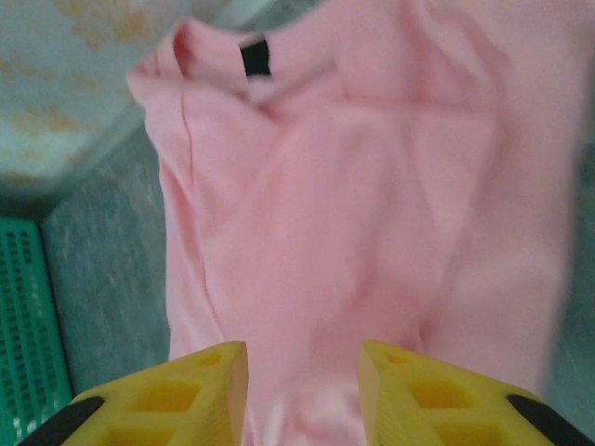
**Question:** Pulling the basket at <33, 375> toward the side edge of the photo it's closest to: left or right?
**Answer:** left

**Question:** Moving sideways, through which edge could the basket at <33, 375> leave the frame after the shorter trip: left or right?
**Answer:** left

